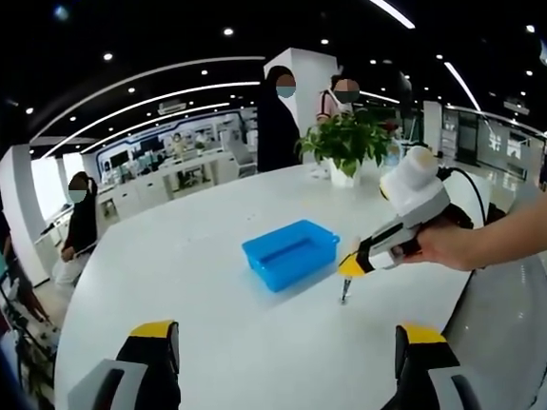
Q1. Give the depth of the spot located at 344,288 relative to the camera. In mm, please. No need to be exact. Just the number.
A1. 289

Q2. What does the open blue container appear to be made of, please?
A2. Plastic

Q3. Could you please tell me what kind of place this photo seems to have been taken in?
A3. A large, modern indoor office or lab

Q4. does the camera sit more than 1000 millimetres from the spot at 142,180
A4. Yes

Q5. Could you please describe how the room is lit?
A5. Brightly, by ceiling spotlights and strip lights

